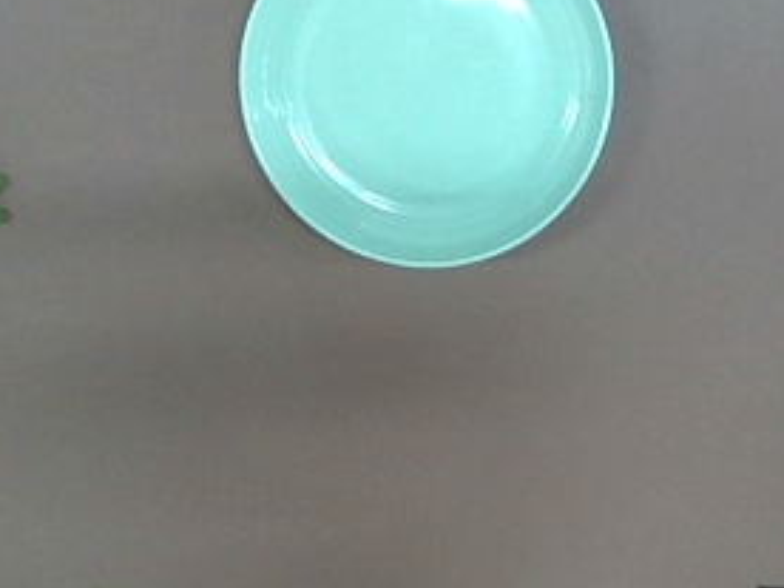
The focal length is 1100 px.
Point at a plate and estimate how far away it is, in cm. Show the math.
Position in the image: (424, 61)
Edge pixels: (240, 79), (612, 79)
Size in the image = 612 - 240 = 372 px
Physical size ≈ 19.7 cm
Depth = focal length × physical size / size in the image = 1100 × 19.7 / 372 = 58.3 cm
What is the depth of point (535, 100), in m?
0.603
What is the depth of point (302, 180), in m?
0.599
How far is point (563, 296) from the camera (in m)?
0.623
